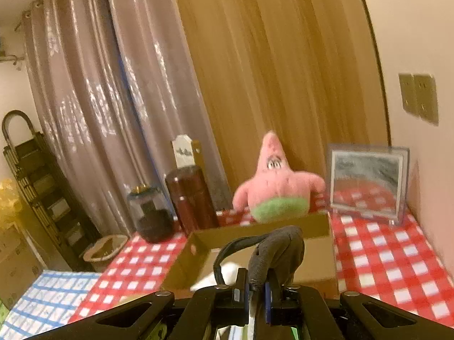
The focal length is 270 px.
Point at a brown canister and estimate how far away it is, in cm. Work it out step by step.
Position in the image: (187, 186)
Edge pixels: (173, 205), (209, 194)
Apparent size = √((209 - 173)² + (205 - 194)²) = 38 px
True size ≈ 10.4 cm
Depth = focal length × true size / apparent size = 270 × 10.4 / 38 = 73.9 cm
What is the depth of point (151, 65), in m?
1.456
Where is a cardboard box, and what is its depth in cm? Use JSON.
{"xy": [316, 272], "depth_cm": 51.2}
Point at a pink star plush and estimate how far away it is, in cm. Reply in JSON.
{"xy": [277, 193], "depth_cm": 64.6}
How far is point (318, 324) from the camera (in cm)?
7.4
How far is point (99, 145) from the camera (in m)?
1.761
